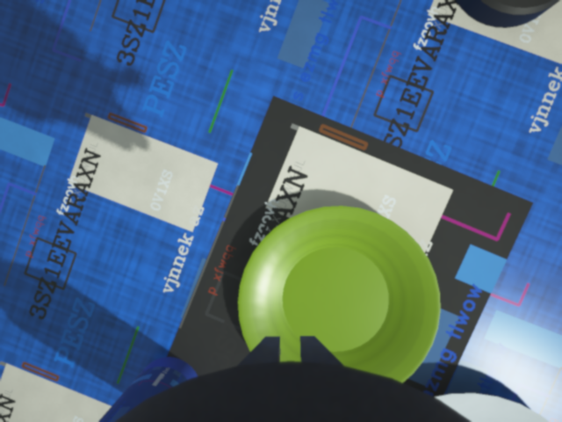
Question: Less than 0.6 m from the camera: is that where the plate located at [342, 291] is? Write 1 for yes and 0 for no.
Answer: 1

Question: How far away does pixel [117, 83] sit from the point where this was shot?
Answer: Somewhere near 252 mm.

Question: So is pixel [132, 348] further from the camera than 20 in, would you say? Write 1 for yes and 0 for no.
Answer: 0

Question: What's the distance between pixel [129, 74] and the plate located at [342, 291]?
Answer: About 253 mm, straight-line.

